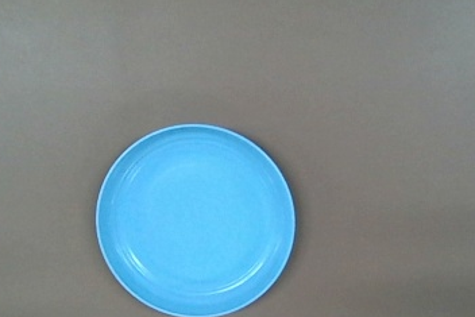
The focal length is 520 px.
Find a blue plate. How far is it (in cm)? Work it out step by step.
Position in the image: (194, 213)
Opposite edges: (96, 221), (294, 221)
Size in pixels = 294 - 96 = 198 px
True size ≈ 20.2 cm
Depth = focal length × true size / size in pixels = 520 × 20.2 / 198 = 53.1 cm
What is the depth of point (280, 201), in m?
0.530
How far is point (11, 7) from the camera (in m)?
0.511
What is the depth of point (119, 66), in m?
0.520
